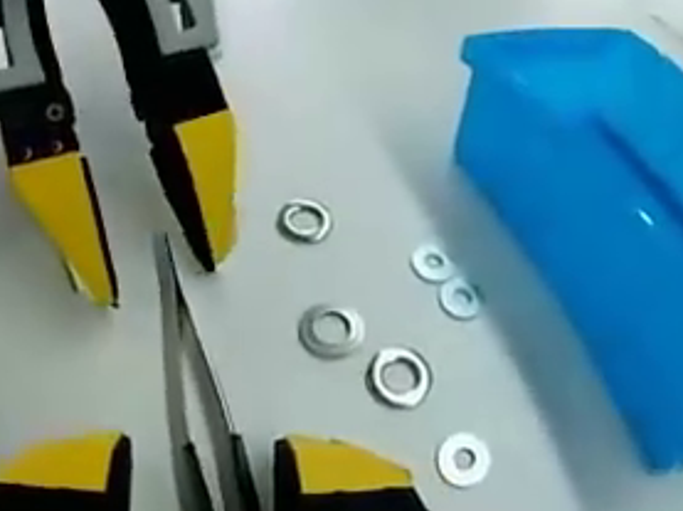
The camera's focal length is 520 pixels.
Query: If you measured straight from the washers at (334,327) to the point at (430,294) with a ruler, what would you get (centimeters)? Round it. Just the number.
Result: 4
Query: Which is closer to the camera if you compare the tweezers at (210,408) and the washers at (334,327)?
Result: tweezers
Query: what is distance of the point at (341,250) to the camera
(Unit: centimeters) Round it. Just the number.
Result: 18
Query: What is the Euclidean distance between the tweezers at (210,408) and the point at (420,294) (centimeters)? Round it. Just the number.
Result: 8
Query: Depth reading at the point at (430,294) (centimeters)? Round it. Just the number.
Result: 17
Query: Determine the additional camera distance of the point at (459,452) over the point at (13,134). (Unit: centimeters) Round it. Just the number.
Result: 2
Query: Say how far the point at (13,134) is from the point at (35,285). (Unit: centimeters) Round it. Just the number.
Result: 6
